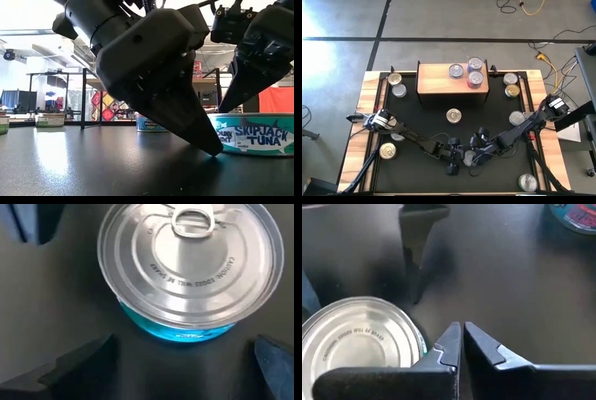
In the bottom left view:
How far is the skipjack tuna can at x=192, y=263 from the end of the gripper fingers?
4.5 centimetres
